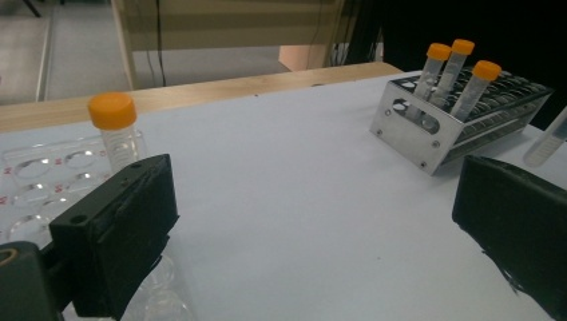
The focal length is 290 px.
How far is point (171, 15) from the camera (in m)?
1.33
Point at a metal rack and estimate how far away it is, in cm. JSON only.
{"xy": [432, 145], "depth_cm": 32.5}
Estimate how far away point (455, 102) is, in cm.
32.7
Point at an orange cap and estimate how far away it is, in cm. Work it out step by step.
Location: (111, 104)
Edge pixels: (112, 92), (112, 129)
Size in pixels = 129 - 92 = 37 px
True size: about 2.0 cm
Depth = focal length * true size / size in pixels = 290 * 2.0 / 37 = 15.7 cm
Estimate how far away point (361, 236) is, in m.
0.26
